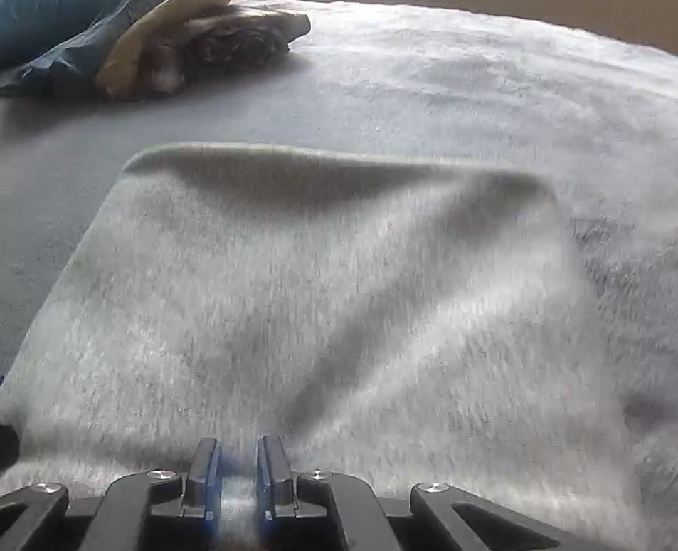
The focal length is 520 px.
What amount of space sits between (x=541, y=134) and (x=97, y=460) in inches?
16.36

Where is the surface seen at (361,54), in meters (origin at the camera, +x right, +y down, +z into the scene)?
(0.035, -0.265, 0.605)

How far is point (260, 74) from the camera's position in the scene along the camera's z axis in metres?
0.547

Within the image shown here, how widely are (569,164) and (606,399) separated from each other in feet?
0.881

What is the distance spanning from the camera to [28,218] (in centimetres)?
33.0

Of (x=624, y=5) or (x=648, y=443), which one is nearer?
(x=648, y=443)

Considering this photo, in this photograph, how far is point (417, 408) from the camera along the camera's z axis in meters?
0.159

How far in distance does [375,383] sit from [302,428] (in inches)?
1.11

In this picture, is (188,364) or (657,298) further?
(657,298)

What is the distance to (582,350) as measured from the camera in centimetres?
17.9

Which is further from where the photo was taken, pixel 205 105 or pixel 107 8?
pixel 107 8

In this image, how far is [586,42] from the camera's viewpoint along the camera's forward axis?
738mm

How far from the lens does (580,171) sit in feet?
1.229

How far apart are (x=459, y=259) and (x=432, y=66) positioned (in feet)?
1.391

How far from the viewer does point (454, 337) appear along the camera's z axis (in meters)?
0.180

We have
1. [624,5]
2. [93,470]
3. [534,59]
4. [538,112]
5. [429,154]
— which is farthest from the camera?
[624,5]

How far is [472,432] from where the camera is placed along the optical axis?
0.151 metres

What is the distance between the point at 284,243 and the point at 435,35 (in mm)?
587

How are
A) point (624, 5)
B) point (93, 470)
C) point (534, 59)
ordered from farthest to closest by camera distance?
point (624, 5), point (534, 59), point (93, 470)

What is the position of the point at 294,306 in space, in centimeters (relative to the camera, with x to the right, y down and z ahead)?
(-1.7, 1.1, 19.8)

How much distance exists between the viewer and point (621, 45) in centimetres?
76.3

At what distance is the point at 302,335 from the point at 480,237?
0.095 m

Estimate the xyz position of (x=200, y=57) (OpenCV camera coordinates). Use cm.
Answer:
(-14.3, -24.2, 53.8)
